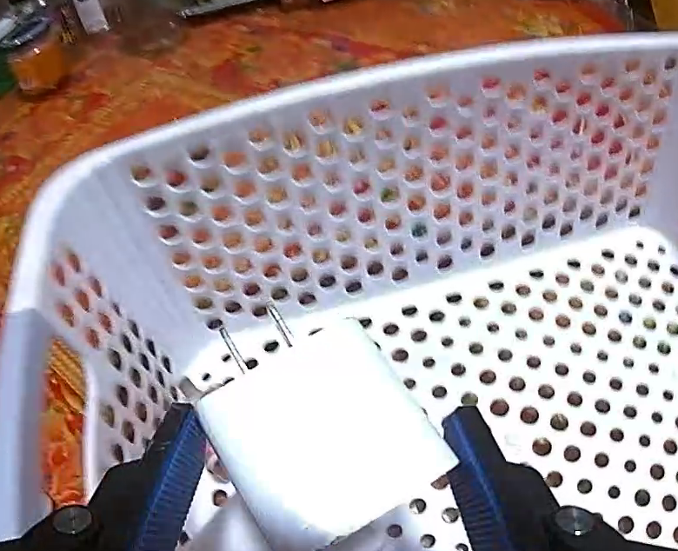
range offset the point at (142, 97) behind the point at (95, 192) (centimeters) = 26.7
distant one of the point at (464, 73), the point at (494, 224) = point at (494, 224)
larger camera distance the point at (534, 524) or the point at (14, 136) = point at (14, 136)
